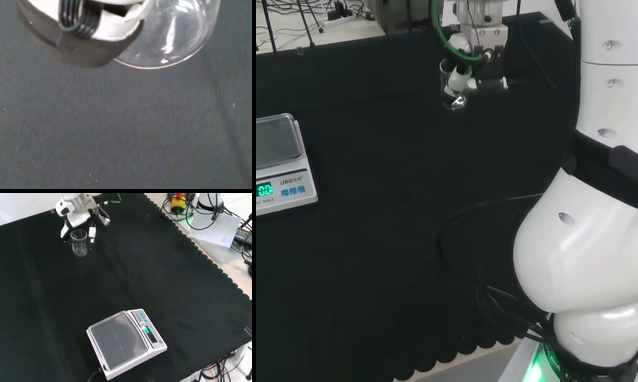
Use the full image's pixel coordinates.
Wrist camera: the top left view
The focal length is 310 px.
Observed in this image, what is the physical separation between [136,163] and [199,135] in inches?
2.12

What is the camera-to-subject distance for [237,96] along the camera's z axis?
261 millimetres

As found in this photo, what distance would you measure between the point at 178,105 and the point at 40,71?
0.124 metres

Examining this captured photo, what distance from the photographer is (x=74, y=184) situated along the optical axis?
236 mm

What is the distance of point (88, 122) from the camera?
0.254m

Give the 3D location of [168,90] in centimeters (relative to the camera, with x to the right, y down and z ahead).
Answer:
(3.5, -0.3, 26.4)

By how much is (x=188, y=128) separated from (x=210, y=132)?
0.057ft

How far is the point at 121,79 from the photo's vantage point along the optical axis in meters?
0.271

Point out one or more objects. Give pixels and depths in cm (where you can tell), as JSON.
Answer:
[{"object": "beaker", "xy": [175, 30]}, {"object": "cloth", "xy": [103, 148], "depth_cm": 24.5}]

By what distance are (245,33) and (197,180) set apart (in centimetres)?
14.1

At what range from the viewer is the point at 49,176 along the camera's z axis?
238 mm

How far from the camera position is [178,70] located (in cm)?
27.2

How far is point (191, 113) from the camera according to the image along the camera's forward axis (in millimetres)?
255

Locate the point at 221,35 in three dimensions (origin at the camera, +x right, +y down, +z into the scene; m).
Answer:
(0.086, -0.053, 0.287)

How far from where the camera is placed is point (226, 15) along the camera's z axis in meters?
0.298
